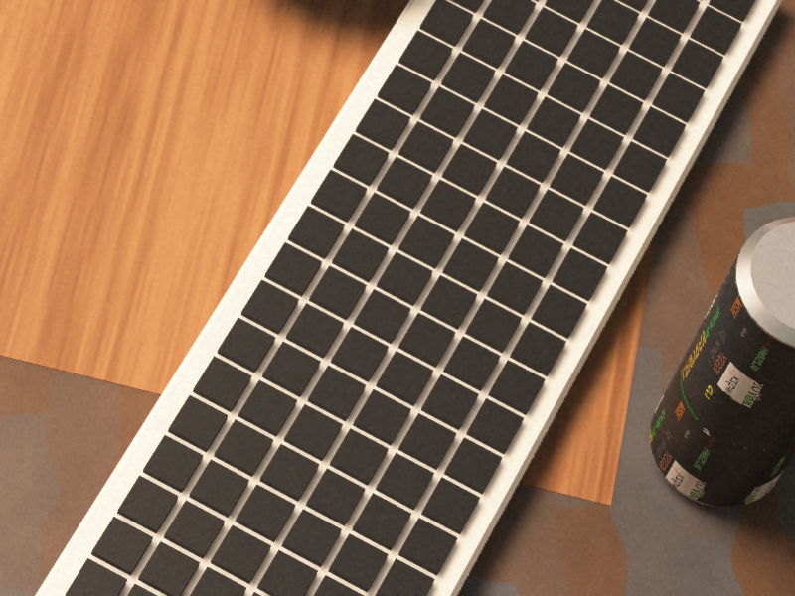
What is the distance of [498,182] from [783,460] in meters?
0.16

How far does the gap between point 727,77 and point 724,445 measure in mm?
189

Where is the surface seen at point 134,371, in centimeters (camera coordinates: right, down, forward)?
(-9.8, 2.7, 119.9)

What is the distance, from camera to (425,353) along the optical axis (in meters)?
1.20

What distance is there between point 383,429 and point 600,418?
9.0cm

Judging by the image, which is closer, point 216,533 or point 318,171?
point 216,533

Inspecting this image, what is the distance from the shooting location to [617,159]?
1.26 m

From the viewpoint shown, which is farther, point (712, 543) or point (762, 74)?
point (762, 74)

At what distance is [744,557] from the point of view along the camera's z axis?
120.5 centimetres

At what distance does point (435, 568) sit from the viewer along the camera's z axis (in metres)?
1.16

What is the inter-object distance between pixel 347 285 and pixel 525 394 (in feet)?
0.26

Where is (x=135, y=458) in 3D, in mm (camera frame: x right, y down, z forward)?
(-95, 58, 1166)

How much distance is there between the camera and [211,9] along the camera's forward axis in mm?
1283

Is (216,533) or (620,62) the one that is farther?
(620,62)

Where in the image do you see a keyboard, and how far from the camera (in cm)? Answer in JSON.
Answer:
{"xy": [417, 304], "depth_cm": 121.7}

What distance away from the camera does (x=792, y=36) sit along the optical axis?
1.33m

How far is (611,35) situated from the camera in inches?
50.76

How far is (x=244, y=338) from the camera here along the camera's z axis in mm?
1194
